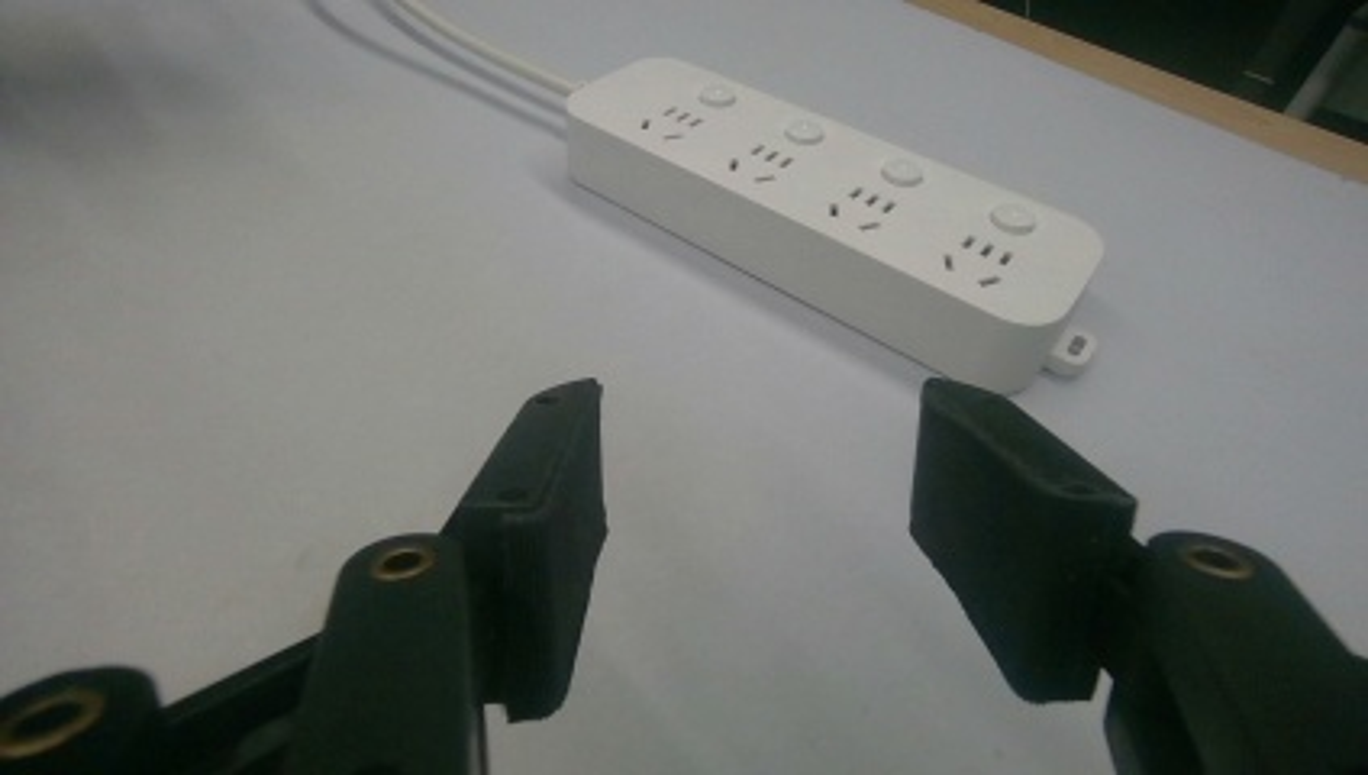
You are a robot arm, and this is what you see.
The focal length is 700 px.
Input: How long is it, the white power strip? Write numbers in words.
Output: nineteen centimetres
